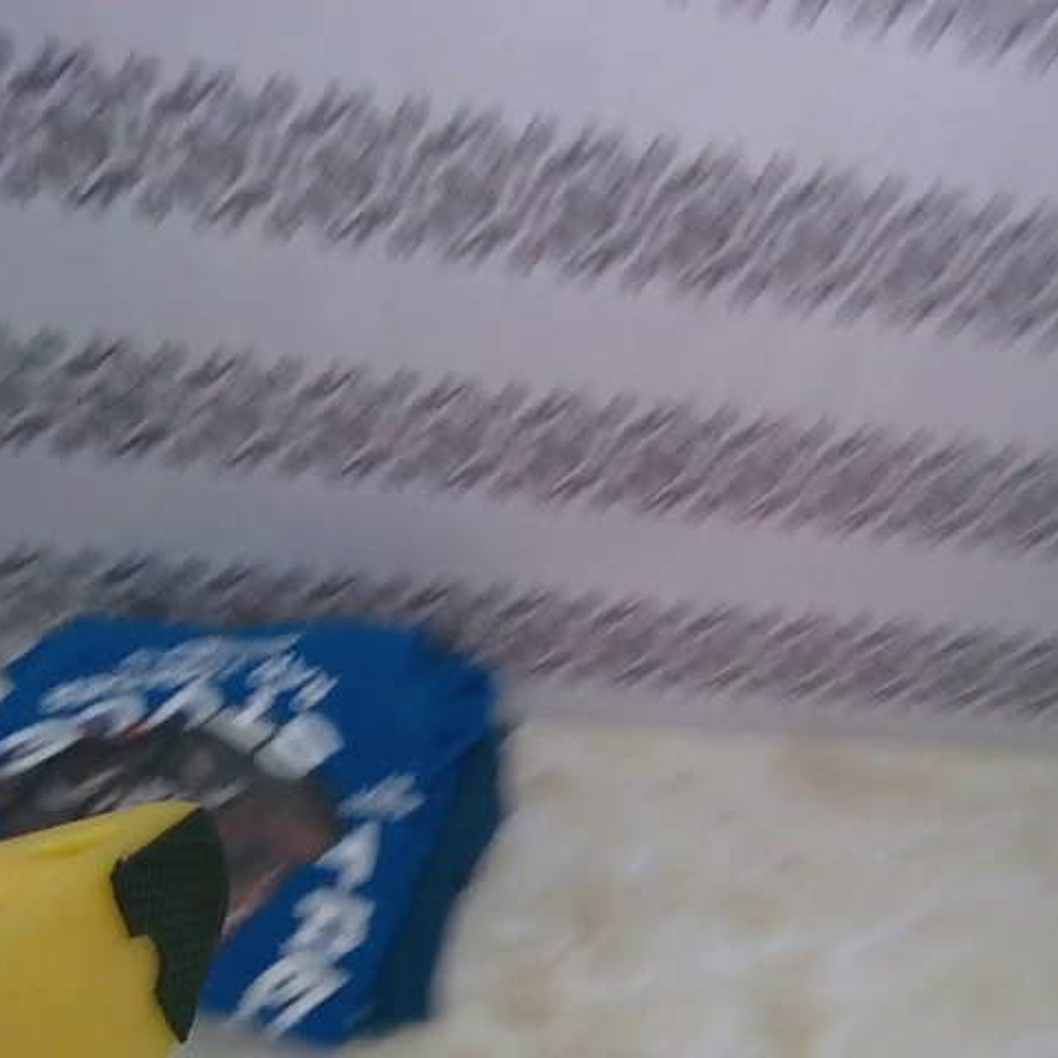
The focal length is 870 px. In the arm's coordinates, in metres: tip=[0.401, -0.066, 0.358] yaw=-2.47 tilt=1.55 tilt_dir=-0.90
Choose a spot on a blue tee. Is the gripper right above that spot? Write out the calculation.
Blue tee: pixel (309, 730)
Spot straight below the gripper: below the image
Offset right in the image: about -0.128 m
Offset up in the image: about 0.275 m
Image right, in the arm's axes = (cos(yaw), sin(yaw)) = (cos(-2.47), sin(-2.47)) = (-0.783, -0.622)
Image up, in the arm's axes = (-sin(yaw), cos(yaw)) = (0.622, -0.783)
Move = offset right * image right + offset up * image up = -0.128 * (-0.783, -0.622) + 0.275 * (0.622, -0.783) = (0.271, -0.136) m
New position = tip + move = (0.401, -0.066) + (0.271, -0.136) = (0.672, -0.202) m
Distance to move = sqrt(0.271^2 + (-0.136)^2) = 0.303 m
Lined up (within 0.02 m)? 0.303 >= 0.02, so no
